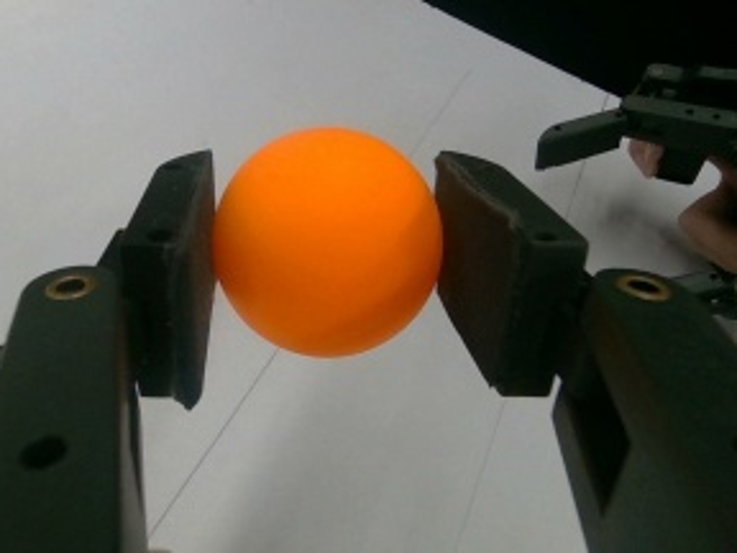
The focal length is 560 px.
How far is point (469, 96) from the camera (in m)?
0.370
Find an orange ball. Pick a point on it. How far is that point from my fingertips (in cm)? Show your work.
Where the fingertips would meet: at (313, 221), depth ≈ 10.8 cm
Orange ball: at (328, 234), depth ≈ 9.0 cm
Forward = object depth − fingertip depth = 9.0 − 10.8 = -1.8 cm
Right of the fingertips ≈ 0.2 cm
Down from the fingertips ≈ 0.3 cm
Straight-line distance = √(forward² + right² + down²) = √((-1.8)² + 0.2² + 0.3²) = 1.8 cm
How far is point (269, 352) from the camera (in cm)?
22.4
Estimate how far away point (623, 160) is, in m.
0.365
